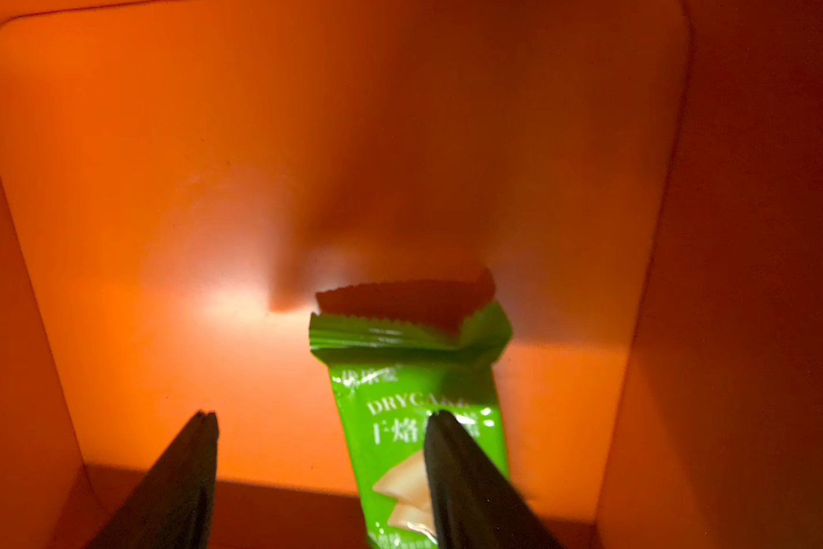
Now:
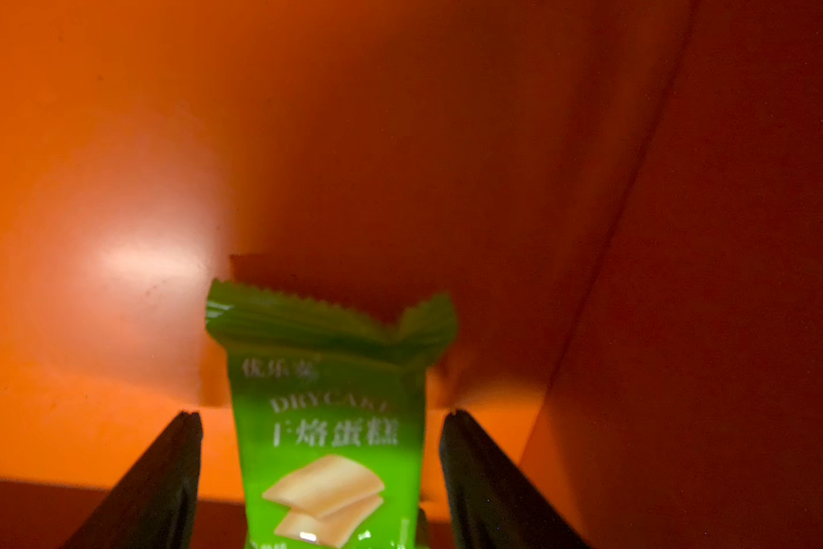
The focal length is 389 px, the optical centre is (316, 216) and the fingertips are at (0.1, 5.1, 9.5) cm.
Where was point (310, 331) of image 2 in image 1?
[390, 346]
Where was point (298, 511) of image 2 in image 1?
[404, 503]
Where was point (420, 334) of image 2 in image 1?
[479, 339]
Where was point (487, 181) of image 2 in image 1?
[528, 199]
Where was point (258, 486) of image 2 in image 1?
[368, 480]
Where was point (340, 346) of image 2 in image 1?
[416, 354]
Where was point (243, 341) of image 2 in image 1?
[339, 357]
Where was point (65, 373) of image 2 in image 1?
[207, 382]
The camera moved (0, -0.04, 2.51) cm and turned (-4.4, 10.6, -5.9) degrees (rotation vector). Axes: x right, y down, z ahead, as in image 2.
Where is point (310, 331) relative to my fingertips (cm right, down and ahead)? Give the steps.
Match in image 1: (390, 346)
Lens distortion: small, but non-square pixels can throw off triangulation
Depth ≈ 8.3 cm
Right of the camera ≈ -0.1 cm
Down from the camera ≈ 2.3 cm
From the fingertips = (right, down, depth) − fingertips = (-0.1, 2.3, 8.3) − (0.1, 5.1, 9.5) = (-0.2, -2.8, -1.2) cm
Between the fingers? no
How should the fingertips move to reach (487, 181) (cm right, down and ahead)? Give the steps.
Match in image 1: (528, 199)
Lens distortion: small
Corrected for the turn = (528, 199) rotated by (4.4, -10.6, 5.9) degrees = (445, 188)
Parallax in x = 445 − 487 = -42 px
Pixels from centre = 445 − 316 = 129 px
Depth = (focal length × move right − pixels from centre × move ahead) / parallax = (389 × 0 − 129 × 2.51) / (-42) = (0 − 323.79) / (-42) = -323.79 / (-42) = 7.7 cm
Right of the camera = (x − centre x) × depth / focal length = (487 − 316) × 7.7 / 389 = 3.4 cm
Down from the camera = (y − centre y) × depth / focal length = (181 − 216) × 7.7 / 389 = -0.7 cm
From the fingertips = (right, down, depth) − fingertips = (3.4, -0.7, 7.7) − (0.1, 5.1, 9.5) = (3.3, -5.8, -1.8) cm
Between the fingers? no
